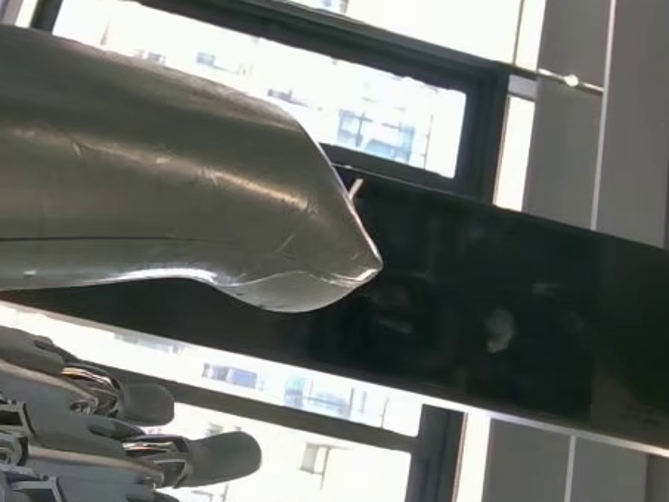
Question: Let me check the distance from the black column seen at (581, 346) to point (643, 176). Answer in feet. Digits only.
Answer: 9.5

Question: Let me check the distance from point (309, 61) to point (471, 92). Answer in feet. Digits only.
Answer: 2.7

Question: Let me check the distance from point (220, 46) to point (640, 31). Answer in feet. Digits only.
Answer: 6.4

Question: distance from camera to point (309, 61) (feet)? Digits only.
Answer: 10.5

Question: i need the depth for the black column seen at (581, 346)
Answer in feet. Digits only.
Answer: 1.5

